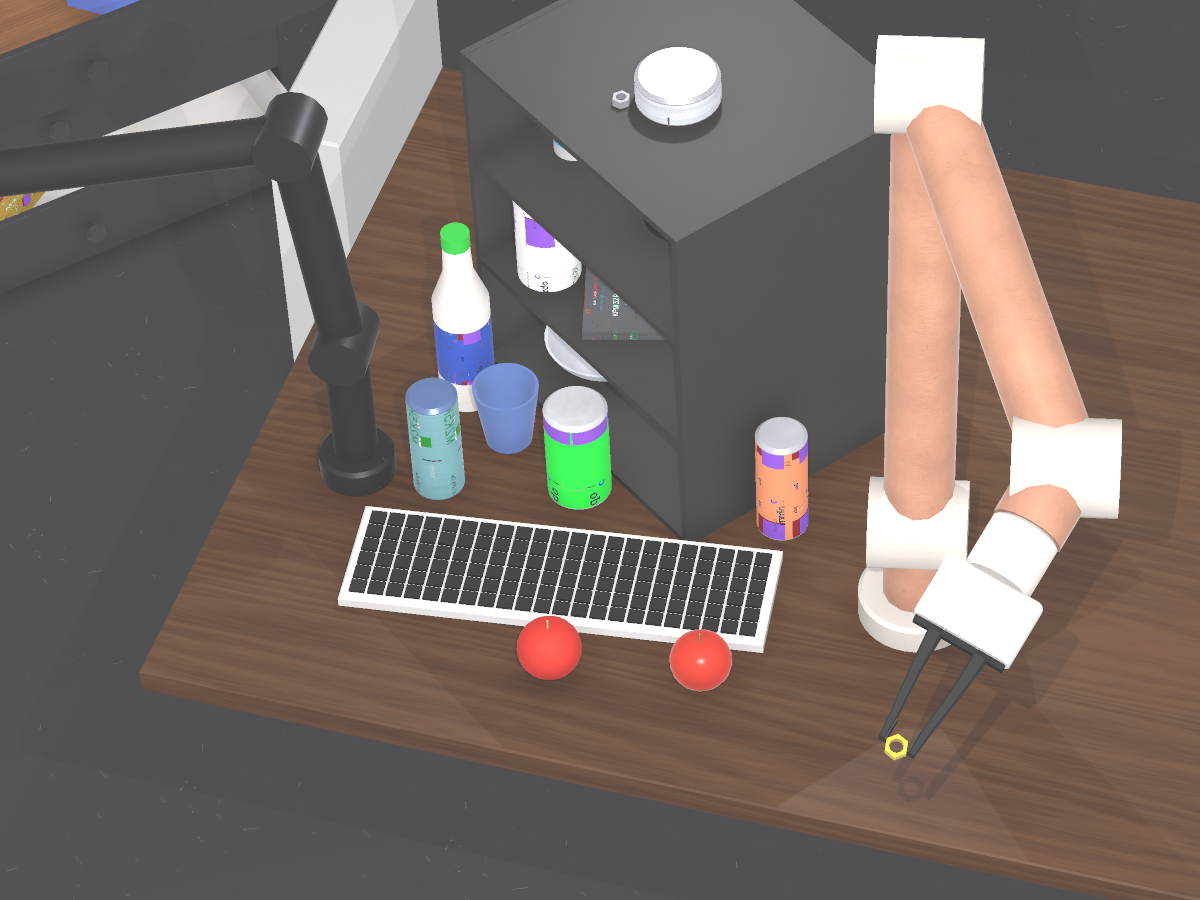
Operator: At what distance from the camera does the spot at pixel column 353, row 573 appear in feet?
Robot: 15.0 feet from the camera.
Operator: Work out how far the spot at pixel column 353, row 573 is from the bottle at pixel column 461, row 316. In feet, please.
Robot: Estimated: 1.0 feet.
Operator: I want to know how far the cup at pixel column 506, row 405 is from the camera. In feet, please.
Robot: Close to 15.5 feet.
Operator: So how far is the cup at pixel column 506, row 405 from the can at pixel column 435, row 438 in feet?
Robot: Approximately 0.5 feet.
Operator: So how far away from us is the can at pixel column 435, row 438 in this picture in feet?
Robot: Roughly 15.1 feet.
